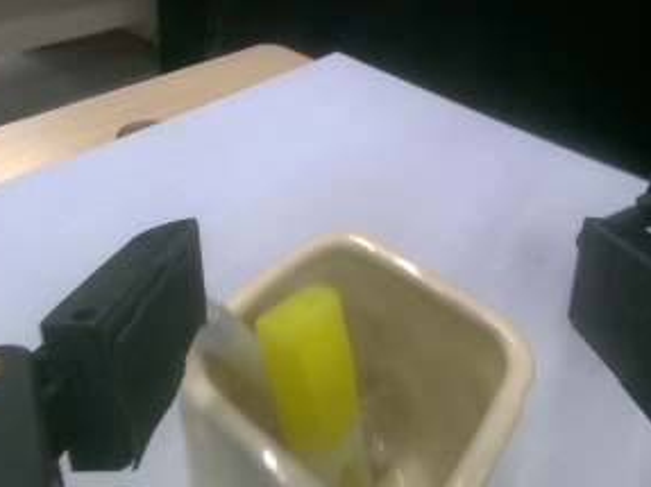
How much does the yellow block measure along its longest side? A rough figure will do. 41mm
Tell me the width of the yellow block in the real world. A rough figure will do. 23mm
